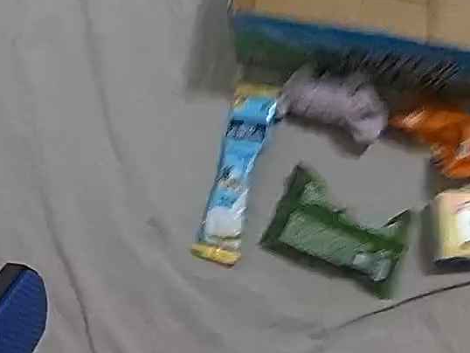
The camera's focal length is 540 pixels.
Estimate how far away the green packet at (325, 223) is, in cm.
50.0
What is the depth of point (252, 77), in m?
0.56
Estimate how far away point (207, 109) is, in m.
0.54
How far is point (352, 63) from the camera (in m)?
0.51
